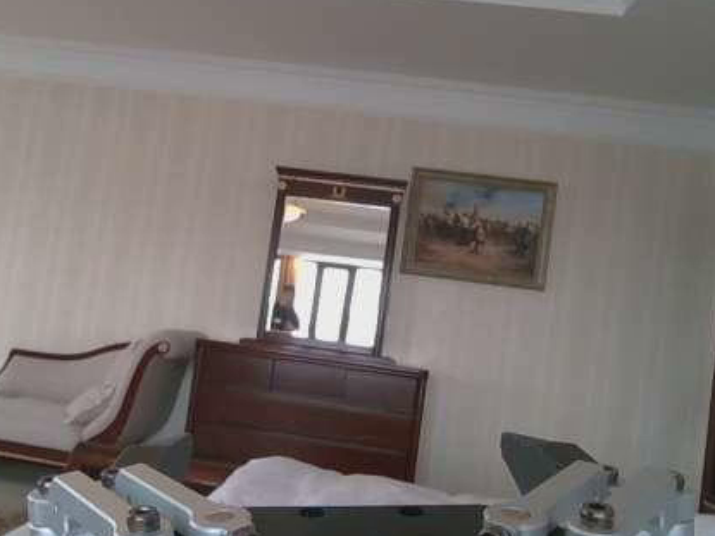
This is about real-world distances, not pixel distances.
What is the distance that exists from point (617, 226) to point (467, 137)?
37.15 inches

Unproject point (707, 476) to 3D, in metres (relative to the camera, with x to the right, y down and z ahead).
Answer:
(1.777, 1.067, 3.539)

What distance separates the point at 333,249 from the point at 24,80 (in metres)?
2.067

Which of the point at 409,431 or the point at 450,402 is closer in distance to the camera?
the point at 409,431

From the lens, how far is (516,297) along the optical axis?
3748 mm

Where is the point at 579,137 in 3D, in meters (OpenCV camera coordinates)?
(1.210, -0.714, 3.838)

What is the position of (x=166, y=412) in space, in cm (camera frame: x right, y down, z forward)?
(-99.1, 75.0, 343.1)

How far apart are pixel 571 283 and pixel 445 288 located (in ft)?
2.213

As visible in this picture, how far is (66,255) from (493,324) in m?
2.422

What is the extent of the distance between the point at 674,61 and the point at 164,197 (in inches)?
105.51

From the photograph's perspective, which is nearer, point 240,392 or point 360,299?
point 240,392

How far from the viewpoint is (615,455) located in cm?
361.6

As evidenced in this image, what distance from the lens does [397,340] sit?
372.5 cm

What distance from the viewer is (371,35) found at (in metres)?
3.377

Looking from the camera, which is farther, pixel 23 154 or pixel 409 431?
pixel 23 154

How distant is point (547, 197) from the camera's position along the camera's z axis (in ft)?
12.463

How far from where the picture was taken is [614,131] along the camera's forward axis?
3.835 m

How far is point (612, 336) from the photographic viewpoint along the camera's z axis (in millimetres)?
3721

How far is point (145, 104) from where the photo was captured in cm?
386.3

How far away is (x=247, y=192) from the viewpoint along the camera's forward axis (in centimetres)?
381.4

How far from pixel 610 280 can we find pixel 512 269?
0.524 meters
